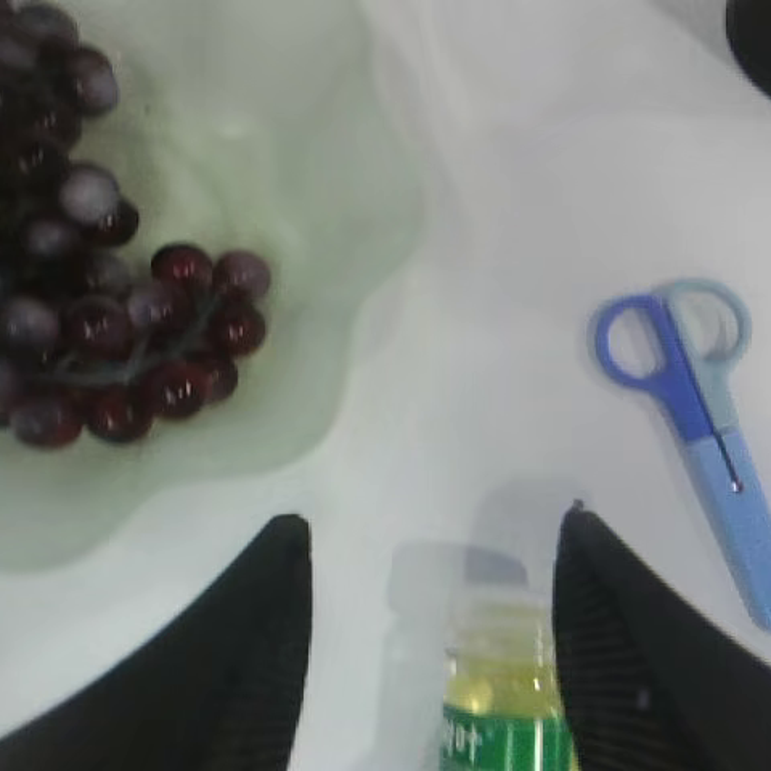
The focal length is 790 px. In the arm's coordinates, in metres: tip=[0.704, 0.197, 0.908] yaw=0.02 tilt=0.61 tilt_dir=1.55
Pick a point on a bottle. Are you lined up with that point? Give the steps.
Bottle: at (505, 723)
Spot straight below the gripper: (414, 560)
Offset right in the picture: about 0.022 m
Offset up in the picture: about -0.039 m
Picture right, in the arm's axes = (cos(yaw), sin(yaw)) = (cos(0.02), sin(0.02)) = (1.000, 0.020)
Picture up, in the arm's axes = (-sin(yaw), cos(yaw)) = (-0.020, 1.000)
Move = offset right * picture right + offset up * picture up = 0.022 * (1.000, 0.020) + (-0.039) * (-0.020, 1.000) = (0.023, -0.039) m
New position = tip + move = (0.704, 0.197) + (0.023, -0.039) = (0.727, 0.158) m
Distance to move = sqrt(0.023^2 + (-0.039)^2) = 0.045 m
Lined up (within 0.02 m)? 0.045 >= 0.02, so no
